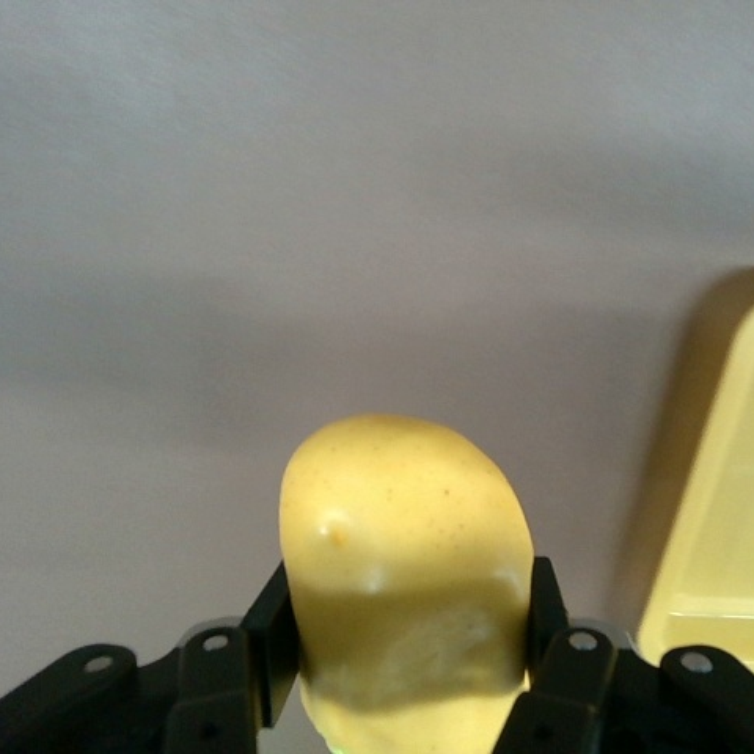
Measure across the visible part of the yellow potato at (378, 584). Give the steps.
True size ≈ 4.9 cm
Edge pixels: (291, 584), (528, 584)
Size in pixels = 528 - 291 = 237 px
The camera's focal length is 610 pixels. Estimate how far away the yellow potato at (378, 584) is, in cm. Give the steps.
Depth = focal length × true size / size in pixels = 610 × 4.9 / 237 = 12.6 cm
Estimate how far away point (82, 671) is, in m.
0.103
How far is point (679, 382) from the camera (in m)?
0.324
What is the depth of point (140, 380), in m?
0.311
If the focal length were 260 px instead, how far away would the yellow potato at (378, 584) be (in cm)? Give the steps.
Depth = focal length × true size / size in pixels = 260 × 4.9 / 237 = 5.4 cm
